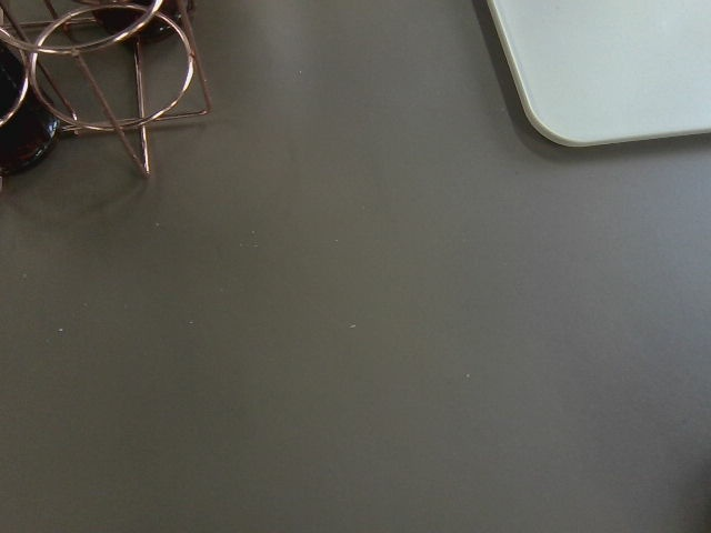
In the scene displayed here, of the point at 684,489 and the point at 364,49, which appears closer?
the point at 684,489

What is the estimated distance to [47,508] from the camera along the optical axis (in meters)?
0.27

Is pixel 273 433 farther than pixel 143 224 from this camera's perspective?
No

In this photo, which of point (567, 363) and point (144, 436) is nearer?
point (144, 436)

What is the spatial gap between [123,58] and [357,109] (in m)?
0.17

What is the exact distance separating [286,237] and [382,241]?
0.06m

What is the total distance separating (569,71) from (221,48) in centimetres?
25.3

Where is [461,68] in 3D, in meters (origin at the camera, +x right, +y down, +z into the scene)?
(0.077, -0.146, 0.375)

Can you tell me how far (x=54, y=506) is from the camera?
267 millimetres

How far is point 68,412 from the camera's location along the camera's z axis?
0.28 metres

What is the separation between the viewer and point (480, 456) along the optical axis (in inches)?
11.50

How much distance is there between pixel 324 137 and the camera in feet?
1.14

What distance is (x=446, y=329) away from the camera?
0.31 m

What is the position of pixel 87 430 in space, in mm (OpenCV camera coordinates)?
(-146, 88, 281)

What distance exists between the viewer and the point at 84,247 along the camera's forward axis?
312 mm

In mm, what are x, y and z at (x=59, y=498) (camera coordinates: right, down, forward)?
(-155, 120, 269)

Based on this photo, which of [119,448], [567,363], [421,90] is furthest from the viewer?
[421,90]

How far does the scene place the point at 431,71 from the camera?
37.2 centimetres

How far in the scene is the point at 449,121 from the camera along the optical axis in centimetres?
36.0

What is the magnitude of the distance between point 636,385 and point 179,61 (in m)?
0.37

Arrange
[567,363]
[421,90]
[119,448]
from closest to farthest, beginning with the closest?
[119,448]
[567,363]
[421,90]

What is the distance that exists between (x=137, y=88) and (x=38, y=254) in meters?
0.13

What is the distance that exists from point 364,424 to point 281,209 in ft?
0.47
